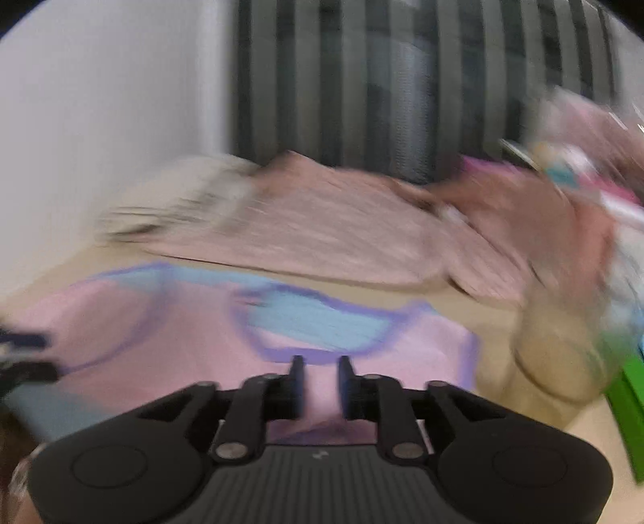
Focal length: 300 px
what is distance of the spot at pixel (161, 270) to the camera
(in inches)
15.4 inches
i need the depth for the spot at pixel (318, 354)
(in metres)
0.230 metres
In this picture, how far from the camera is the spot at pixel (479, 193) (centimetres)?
50.4 centimetres
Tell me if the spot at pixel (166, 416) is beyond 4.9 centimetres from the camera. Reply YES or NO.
YES
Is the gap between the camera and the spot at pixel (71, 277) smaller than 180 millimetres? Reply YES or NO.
NO
